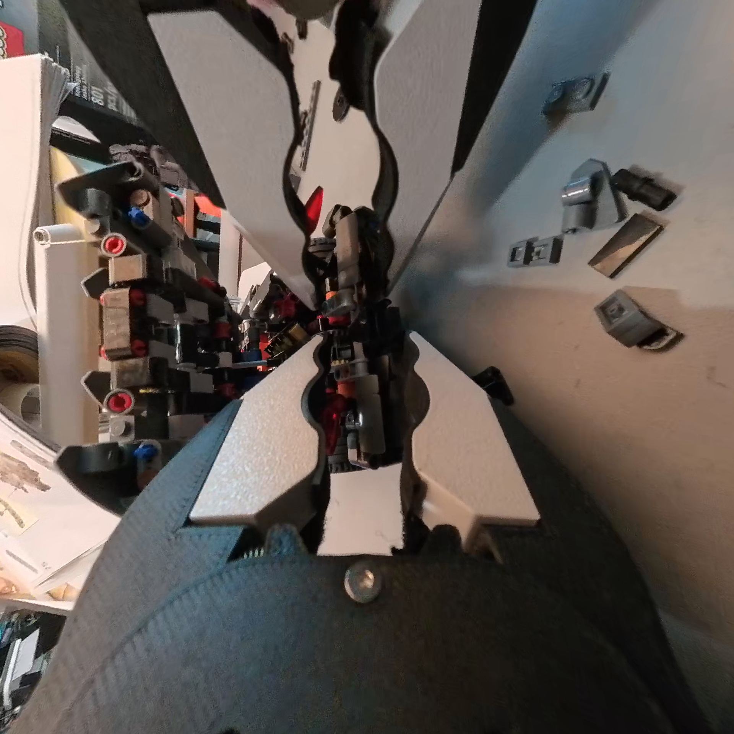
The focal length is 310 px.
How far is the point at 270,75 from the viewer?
7.1cm

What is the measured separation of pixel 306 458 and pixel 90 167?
0.527 meters

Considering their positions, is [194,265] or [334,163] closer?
[194,265]

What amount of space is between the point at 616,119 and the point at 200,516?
0.500ft

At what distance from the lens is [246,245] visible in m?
0.432

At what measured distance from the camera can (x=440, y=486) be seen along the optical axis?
0.067 metres

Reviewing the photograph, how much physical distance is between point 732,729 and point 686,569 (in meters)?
0.034

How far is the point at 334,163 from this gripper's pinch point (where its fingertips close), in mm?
158

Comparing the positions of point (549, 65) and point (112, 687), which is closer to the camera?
point (112, 687)

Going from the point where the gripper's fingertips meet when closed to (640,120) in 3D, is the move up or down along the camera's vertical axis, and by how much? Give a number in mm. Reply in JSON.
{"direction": "up", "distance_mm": 54}

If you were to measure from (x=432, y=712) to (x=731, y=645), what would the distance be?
0.291 ft

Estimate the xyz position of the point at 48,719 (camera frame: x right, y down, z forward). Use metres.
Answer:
(-0.041, 0.045, 0.040)

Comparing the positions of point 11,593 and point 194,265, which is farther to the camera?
point 11,593

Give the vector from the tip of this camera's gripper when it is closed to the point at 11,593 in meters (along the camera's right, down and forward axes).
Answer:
(-0.373, 0.253, 0.171)

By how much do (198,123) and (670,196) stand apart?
0.121m

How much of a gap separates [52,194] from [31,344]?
0.405 ft

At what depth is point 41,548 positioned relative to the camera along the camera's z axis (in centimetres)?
27.2

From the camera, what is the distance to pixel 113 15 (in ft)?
0.195

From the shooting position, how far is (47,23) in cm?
31.0

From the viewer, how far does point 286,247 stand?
0.355ft

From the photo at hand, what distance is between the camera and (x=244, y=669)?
0.133 feet

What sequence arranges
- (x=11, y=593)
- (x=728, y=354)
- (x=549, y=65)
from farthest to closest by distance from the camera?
1. (x=11, y=593)
2. (x=549, y=65)
3. (x=728, y=354)

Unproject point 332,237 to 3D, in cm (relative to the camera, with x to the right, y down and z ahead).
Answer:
(-1.7, -6.3, 14.9)

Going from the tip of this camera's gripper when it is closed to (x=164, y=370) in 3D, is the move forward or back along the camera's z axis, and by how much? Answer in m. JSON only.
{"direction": "back", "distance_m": 0.058}

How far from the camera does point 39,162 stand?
240 mm

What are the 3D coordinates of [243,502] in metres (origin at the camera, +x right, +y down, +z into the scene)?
(-0.026, 0.028, 0.065)

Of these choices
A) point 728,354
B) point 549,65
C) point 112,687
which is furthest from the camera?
point 549,65
